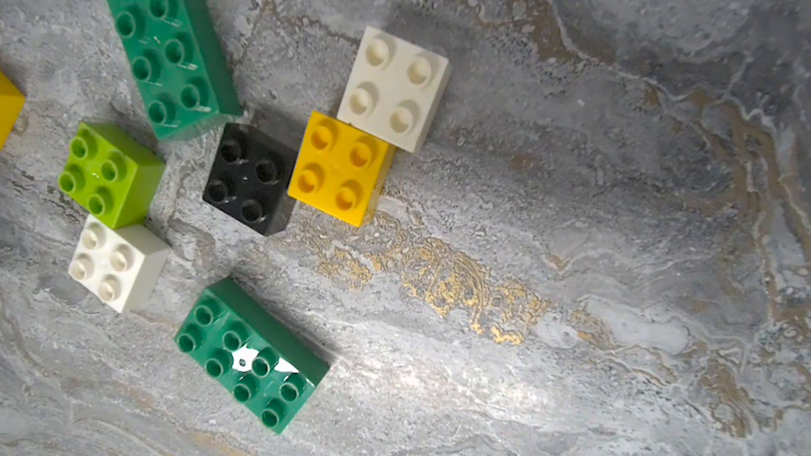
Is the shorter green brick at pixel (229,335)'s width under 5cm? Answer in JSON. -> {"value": true}
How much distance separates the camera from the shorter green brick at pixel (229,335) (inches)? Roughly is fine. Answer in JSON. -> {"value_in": 8}
